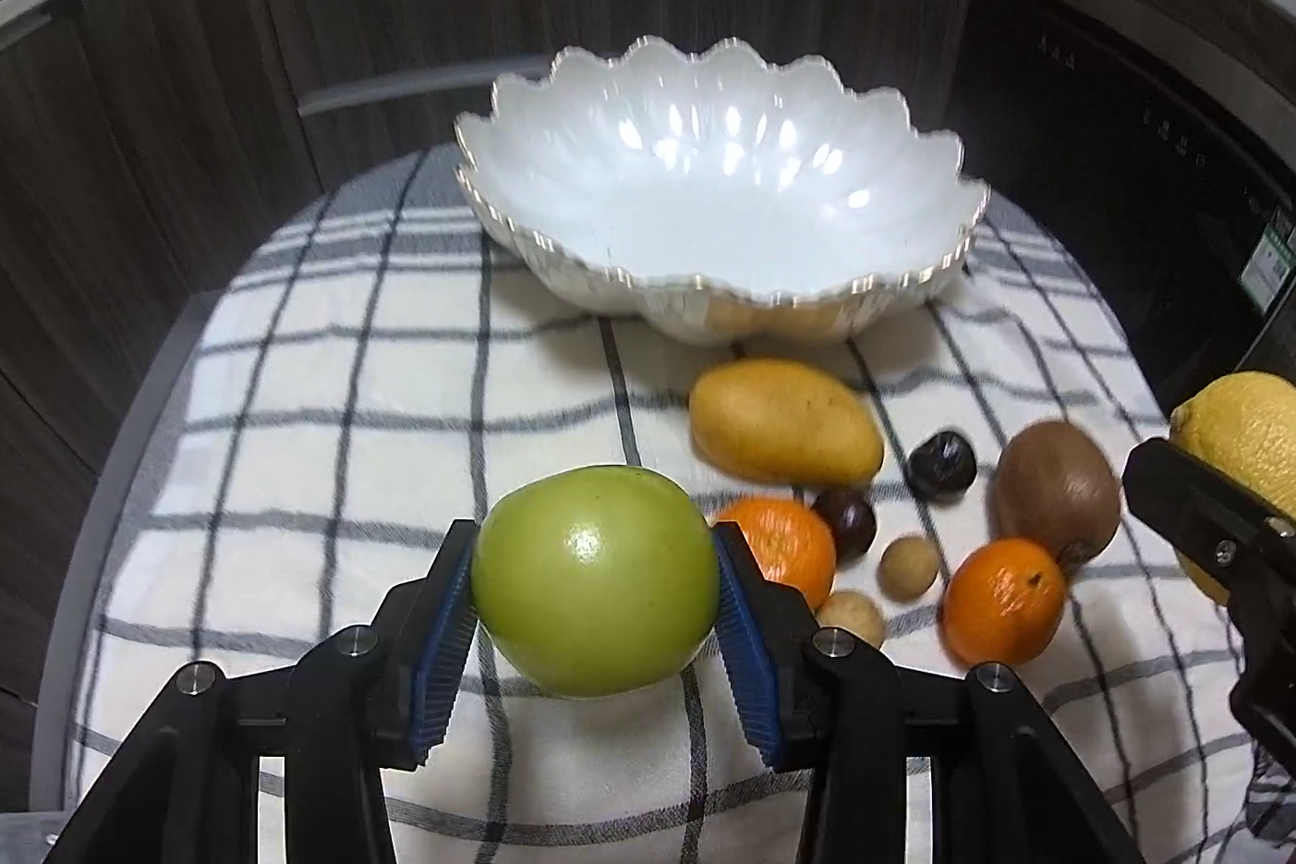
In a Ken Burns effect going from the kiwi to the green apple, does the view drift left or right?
Left
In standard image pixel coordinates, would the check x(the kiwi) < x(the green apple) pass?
No
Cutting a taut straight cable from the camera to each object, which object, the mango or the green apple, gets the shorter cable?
The green apple
